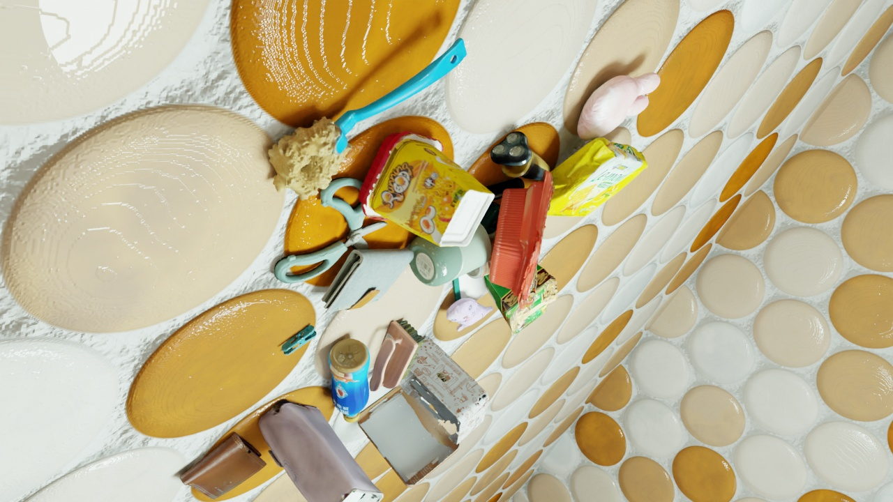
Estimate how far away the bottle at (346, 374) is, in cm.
107.2
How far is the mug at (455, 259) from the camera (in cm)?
98.1
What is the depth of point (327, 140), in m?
0.652
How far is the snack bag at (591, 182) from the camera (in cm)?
112.0
